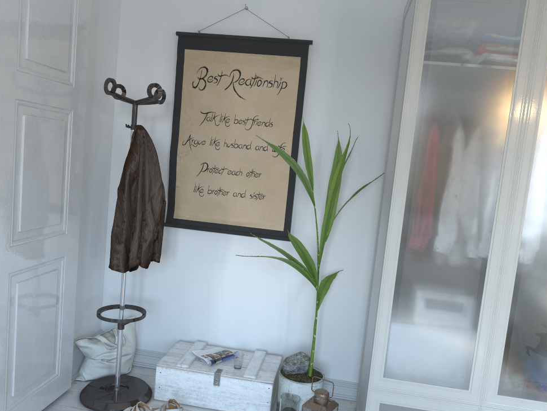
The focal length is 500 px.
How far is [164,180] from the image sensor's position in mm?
3017

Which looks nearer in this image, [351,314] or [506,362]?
[351,314]

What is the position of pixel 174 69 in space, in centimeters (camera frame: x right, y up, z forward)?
(-58, 80, 295)

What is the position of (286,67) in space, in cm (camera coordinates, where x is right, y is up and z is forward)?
(7, 77, 283)

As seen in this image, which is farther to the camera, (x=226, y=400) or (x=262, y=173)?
(x=262, y=173)

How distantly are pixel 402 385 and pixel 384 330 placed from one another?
26 cm

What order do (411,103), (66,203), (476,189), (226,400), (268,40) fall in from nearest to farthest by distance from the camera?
(411,103)
(66,203)
(226,400)
(268,40)
(476,189)

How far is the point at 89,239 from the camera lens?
2897 millimetres

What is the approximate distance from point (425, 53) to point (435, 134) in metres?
1.06

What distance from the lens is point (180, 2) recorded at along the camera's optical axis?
2.92 m

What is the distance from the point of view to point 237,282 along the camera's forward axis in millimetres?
2998

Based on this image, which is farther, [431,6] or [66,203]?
[431,6]

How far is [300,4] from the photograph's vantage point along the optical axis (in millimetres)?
2817

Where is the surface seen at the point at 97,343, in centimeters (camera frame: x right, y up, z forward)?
(-101, -79, 285)

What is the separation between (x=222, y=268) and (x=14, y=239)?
1.21 meters

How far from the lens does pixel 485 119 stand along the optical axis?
4.49 m

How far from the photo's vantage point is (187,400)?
2.66m

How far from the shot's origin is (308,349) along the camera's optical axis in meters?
2.97

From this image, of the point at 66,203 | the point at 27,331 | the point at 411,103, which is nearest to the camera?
the point at 411,103

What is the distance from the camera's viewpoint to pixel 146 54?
2.97 m

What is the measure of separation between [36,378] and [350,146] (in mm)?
2004

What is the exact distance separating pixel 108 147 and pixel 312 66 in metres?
1.30

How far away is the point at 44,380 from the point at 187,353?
734mm
